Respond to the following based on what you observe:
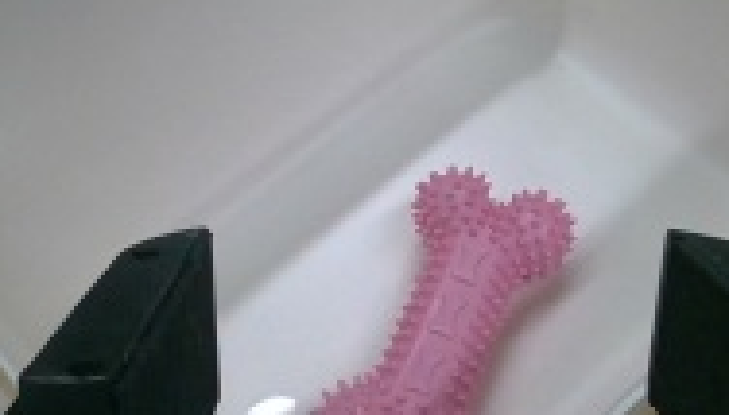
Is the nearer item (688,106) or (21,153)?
(21,153)

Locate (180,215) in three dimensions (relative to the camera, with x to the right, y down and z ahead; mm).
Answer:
(-70, 3, 320)

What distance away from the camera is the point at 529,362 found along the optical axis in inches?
11.60

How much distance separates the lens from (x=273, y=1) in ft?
0.961

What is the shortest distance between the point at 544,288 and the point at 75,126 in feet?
0.564

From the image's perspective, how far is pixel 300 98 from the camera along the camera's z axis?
0.331 meters

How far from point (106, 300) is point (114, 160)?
0.209 metres

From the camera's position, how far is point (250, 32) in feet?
0.965

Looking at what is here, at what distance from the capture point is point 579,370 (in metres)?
0.292

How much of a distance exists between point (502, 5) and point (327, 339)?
0.526 ft

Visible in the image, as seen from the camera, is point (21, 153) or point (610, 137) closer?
point (21, 153)

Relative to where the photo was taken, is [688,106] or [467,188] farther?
[688,106]

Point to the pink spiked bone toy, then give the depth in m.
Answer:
[447, 339], 0.271 m

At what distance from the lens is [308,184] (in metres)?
0.332

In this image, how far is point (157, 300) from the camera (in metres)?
0.081

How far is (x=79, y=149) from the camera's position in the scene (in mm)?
267

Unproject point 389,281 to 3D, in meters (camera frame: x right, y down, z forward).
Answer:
(0.009, 0.028, 0.313)

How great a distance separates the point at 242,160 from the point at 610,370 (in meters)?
0.157
